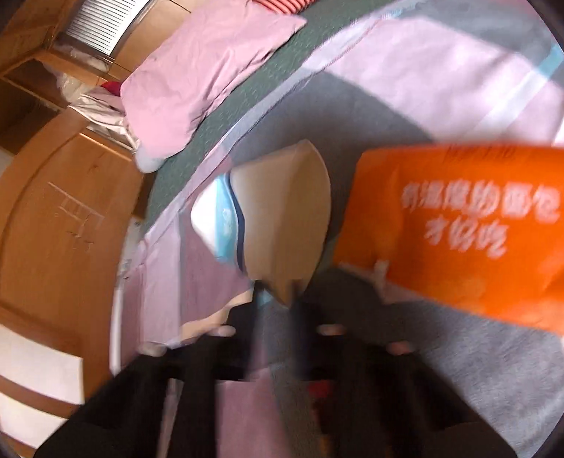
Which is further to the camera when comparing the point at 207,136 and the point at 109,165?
the point at 109,165

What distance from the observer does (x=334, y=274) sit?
0.106m

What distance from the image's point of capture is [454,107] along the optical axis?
3.37 inches

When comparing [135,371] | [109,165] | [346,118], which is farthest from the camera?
[109,165]

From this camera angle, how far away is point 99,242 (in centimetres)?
40.8

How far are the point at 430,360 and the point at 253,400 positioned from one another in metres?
0.096

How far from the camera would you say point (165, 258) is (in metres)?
0.258

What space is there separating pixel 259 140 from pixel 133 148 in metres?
0.671

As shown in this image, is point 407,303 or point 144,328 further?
point 144,328

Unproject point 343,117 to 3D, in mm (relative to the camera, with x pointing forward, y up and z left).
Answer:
(142, 78, -44)

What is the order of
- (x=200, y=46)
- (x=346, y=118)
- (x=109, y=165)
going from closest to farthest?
(x=346, y=118) → (x=200, y=46) → (x=109, y=165)

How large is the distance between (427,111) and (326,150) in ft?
0.234

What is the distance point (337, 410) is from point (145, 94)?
2.042 ft

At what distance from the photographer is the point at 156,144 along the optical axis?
1.445 feet

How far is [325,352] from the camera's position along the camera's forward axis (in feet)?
0.227

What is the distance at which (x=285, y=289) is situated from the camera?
0.107 m

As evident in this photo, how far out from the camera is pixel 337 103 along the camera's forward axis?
15.3cm

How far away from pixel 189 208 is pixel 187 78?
12.82 inches

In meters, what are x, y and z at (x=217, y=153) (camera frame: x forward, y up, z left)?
(0.266, 0.095, 0.080)

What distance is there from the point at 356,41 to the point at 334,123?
0.134 metres

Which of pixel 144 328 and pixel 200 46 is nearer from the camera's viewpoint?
pixel 144 328

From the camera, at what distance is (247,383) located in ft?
0.363

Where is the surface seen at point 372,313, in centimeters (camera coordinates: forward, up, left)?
(8.6, -3.6, -3.8)
